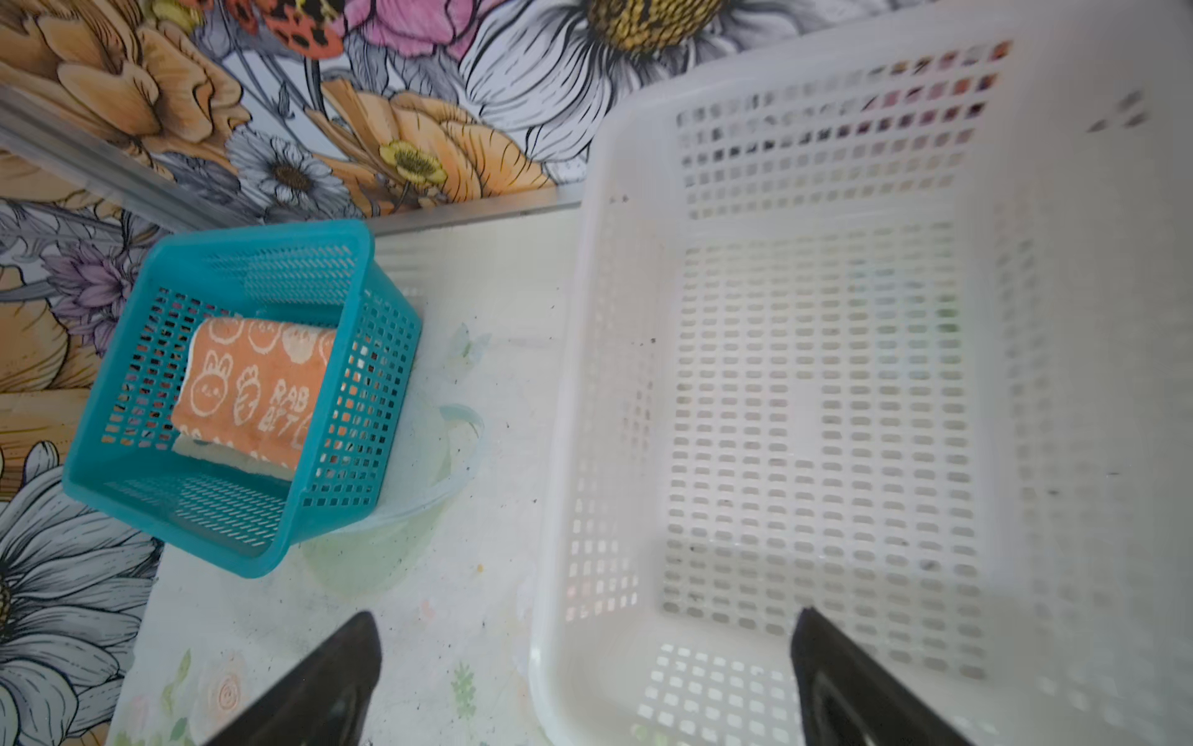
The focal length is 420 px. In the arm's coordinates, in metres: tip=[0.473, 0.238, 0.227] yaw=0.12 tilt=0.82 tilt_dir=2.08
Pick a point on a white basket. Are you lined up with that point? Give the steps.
White basket: at (876, 397)
Going straight down, the gripper lands at: (699, 558)
Error right in the picture ≈ 0.118 m
Error up in the picture ≈ 0.095 m
Picture right, in the arm's axes = (cos(yaw), sin(yaw)) = (cos(0.12), sin(0.12)) = (0.993, 0.120)
Picture up, in the arm's axes = (-sin(yaw), cos(yaw)) = (-0.120, 0.993)
Move = error right × picture right + error up × picture up = 0.118 × (0.993, 0.120) + 0.095 × (-0.120, 0.993) = (0.106, 0.108) m
Goal = tip + move = (0.473, 0.238) + (0.106, 0.108) = (0.579, 0.346) m
Distance to move = √(0.106² + 0.108²) = 0.151 m
Lined up (within 0.02 m)? 0.151 ≥ 0.02, so no
